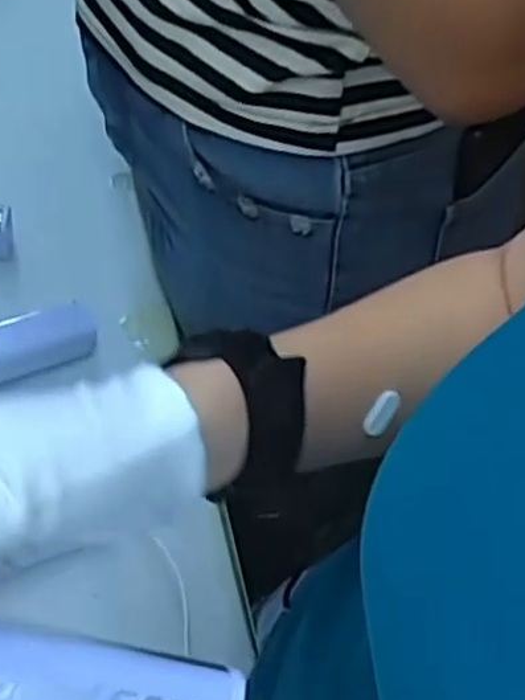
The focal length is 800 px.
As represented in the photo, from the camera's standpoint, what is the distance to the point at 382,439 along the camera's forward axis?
32.2cm

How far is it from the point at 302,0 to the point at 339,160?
0.265 ft

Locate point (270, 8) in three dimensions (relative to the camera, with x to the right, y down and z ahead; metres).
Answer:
(-0.001, -0.159, 0.443)

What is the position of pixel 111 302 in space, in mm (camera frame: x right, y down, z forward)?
(-199, -58, 1070)

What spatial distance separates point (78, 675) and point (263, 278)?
0.361 meters

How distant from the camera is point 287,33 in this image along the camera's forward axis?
0.447 meters

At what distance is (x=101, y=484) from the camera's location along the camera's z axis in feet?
0.744

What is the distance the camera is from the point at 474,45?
14.11 inches

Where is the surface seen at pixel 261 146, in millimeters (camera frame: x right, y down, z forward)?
(-4, -107, 489)

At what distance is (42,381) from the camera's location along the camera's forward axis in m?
0.604

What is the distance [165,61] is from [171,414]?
304 mm

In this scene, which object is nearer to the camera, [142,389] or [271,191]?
[142,389]

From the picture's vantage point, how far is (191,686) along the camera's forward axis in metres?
0.234

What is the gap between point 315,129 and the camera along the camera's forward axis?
474 mm

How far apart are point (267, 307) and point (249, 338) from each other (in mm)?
277

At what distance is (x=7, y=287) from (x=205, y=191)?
254 millimetres

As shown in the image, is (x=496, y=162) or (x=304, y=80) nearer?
(x=304, y=80)

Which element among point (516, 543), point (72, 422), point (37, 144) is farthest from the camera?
point (37, 144)

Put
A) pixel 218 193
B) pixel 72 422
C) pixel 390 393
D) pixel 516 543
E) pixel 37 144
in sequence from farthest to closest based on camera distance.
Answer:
pixel 37 144
pixel 218 193
pixel 390 393
pixel 72 422
pixel 516 543

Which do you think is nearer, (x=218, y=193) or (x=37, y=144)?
(x=218, y=193)

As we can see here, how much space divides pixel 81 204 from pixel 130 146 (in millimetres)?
432

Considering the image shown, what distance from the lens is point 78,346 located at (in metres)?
0.614

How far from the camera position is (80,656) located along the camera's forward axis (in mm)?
224
